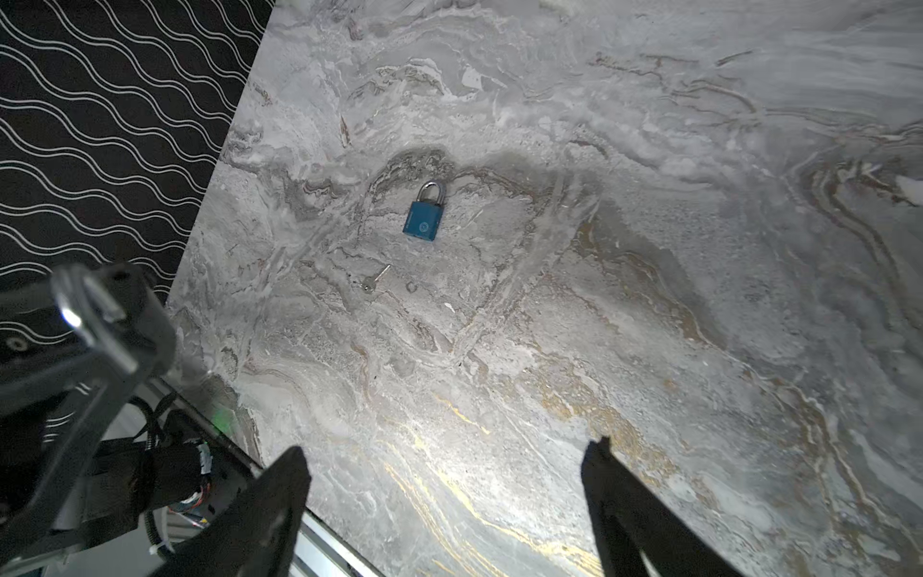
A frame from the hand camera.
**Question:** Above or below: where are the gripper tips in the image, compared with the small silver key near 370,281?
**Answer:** The gripper tips appear below the small silver key near 370,281 in the image.

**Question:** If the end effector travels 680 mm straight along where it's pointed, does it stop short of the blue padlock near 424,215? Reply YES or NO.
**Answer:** NO

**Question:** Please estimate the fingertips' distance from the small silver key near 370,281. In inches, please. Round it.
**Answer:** Close to 12 in.

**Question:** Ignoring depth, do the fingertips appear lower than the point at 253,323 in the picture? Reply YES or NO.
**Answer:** YES.

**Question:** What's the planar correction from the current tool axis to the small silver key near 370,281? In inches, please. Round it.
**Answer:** The gripper should go 3 in to the left and 3 in down.

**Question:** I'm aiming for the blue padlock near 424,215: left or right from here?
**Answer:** For the blue padlock near 424,215, it's left.

